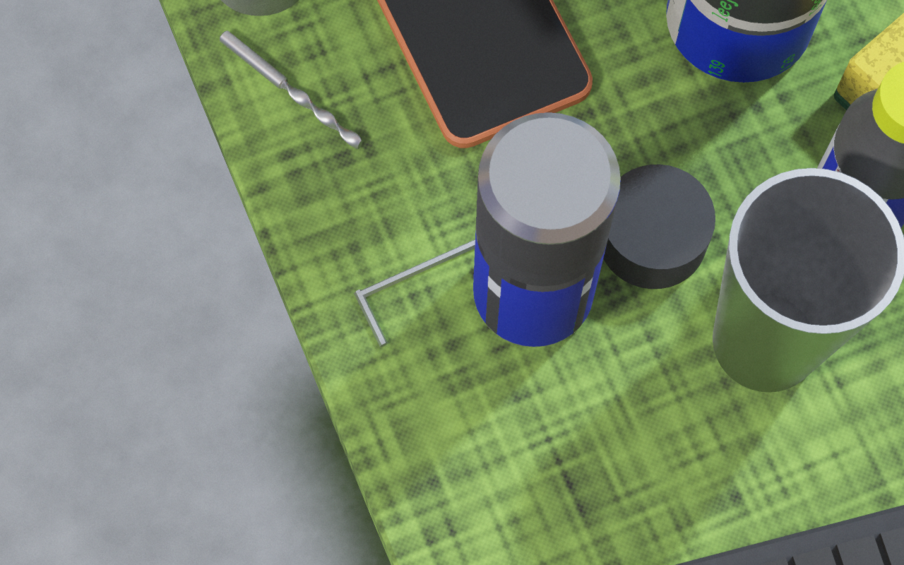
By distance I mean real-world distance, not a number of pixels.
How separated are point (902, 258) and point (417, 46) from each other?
0.257 meters

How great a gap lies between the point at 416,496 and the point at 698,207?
0.573ft

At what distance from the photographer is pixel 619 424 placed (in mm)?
752

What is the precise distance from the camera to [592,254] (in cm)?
67.2

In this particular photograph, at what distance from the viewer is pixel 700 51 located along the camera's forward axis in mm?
789

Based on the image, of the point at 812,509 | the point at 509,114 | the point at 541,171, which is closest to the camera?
the point at 541,171

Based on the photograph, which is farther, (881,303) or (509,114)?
(509,114)

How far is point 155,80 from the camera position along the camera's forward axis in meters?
1.531

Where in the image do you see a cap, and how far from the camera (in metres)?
(659, 227), 0.754 metres

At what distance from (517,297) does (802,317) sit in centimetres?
14.2

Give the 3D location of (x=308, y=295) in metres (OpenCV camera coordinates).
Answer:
(-0.064, 0.006, 0.771)

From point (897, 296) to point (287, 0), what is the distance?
309mm

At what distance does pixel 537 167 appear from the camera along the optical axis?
0.646 metres

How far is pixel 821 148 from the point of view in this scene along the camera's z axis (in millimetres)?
796

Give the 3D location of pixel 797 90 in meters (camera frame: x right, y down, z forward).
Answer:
(0.159, -0.089, 0.806)

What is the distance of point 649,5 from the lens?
0.820 metres

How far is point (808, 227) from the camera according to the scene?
0.706 m

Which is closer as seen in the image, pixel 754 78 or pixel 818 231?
pixel 818 231
